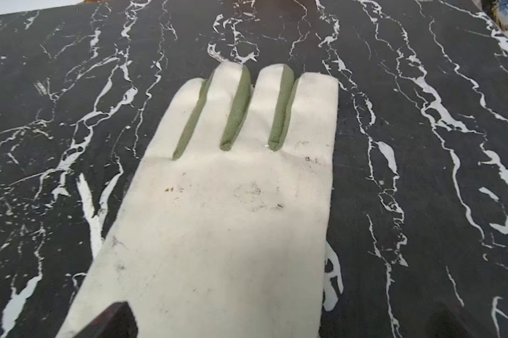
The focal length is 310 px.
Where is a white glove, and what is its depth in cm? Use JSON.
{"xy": [212, 255], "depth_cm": 17.2}
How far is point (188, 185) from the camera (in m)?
0.201
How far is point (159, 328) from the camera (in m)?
0.153
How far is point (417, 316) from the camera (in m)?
0.153
